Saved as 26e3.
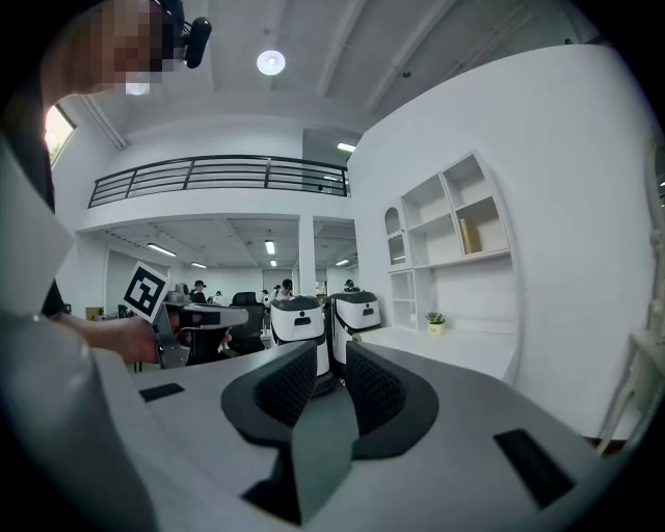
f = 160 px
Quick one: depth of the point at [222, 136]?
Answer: 2.66 metres
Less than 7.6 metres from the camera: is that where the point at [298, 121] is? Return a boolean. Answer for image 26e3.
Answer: True
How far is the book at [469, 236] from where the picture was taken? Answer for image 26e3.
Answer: 0.78 metres
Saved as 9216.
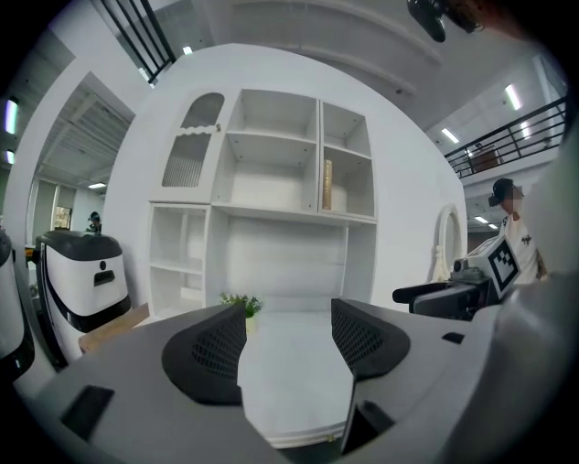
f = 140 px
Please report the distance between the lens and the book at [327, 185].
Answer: 0.55 metres
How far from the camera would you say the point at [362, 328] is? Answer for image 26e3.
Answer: 1.73 metres
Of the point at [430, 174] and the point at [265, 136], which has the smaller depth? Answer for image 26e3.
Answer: The point at [430, 174]
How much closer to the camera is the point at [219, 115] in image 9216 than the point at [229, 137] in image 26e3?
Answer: 2.23 metres
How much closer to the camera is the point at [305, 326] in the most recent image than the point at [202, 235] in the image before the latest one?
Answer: 2.77 metres
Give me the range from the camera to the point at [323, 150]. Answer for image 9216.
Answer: 0.58 metres
